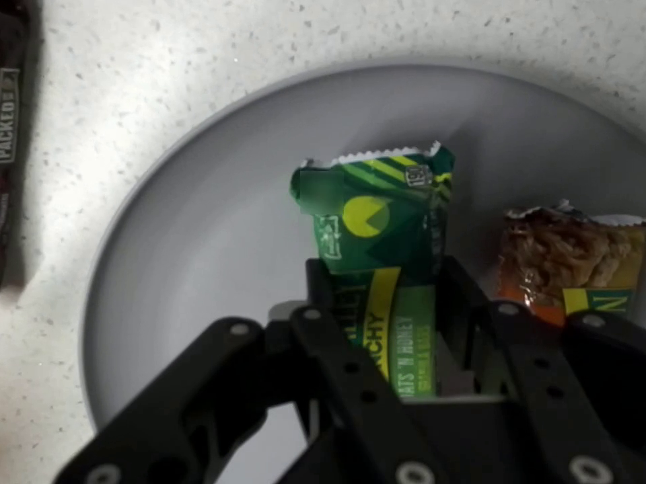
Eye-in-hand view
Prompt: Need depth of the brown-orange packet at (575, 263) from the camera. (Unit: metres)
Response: I'd say 0.173 m.

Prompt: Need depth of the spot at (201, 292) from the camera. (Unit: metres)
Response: I'd say 0.208 m.

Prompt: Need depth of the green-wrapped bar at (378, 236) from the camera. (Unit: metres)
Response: I'd say 0.156 m.

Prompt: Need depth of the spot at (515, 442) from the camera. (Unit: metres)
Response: I'd say 0.087 m.

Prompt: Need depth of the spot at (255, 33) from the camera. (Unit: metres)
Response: I'd say 0.177 m.

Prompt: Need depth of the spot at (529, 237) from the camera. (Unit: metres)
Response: I'd say 0.174 m.

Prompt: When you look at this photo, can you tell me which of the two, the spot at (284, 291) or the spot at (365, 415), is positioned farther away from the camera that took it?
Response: It would be the spot at (284, 291).

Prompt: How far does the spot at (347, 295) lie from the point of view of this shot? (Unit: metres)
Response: 0.163 m or so.

